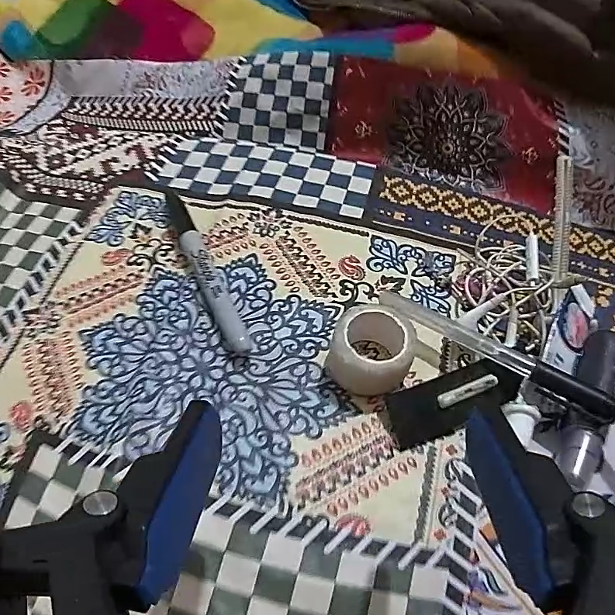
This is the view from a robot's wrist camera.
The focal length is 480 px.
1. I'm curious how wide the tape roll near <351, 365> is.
Just about 3.6 cm.
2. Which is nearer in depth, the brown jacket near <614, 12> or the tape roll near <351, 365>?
The tape roll, by the look of it.
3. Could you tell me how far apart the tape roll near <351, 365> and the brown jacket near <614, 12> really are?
Around 35.0 cm, point to point.
